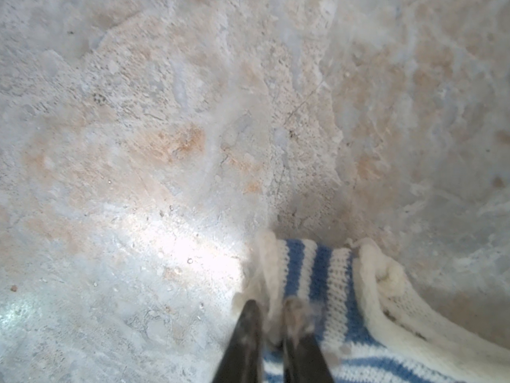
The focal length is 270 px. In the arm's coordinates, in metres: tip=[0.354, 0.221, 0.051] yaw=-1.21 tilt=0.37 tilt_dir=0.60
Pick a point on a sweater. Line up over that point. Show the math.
Sweater: pixel (325, 277)
Going straight down, the gripper lands at: (265, 300)
Error right in the image ≈ 0.024 m
Error up in the image ≈ 0.006 m
Image right, in the arm's axes = (cos(yaw), sin(yaw)) = (cos(-1.21), sin(-1.21)) = (0.353, -0.936)
Image up, in the arm's axes = (-sin(yaw), cos(yaw)) = (0.936, 0.353)
Move = error right × image right + error up × image up = 0.024 × (0.353, -0.936) + 0.006 × (0.936, 0.353) = (0.014, -0.020) m
Goal = tip + move = (0.354, 0.221) + (0.014, -0.020) = (0.368, 0.201) m
Length of the move = √(0.014² + (-0.020)²) = 0.024 m
Lined up before the move (within 0.02 m)? 0.024 ≥ 0.02, so no
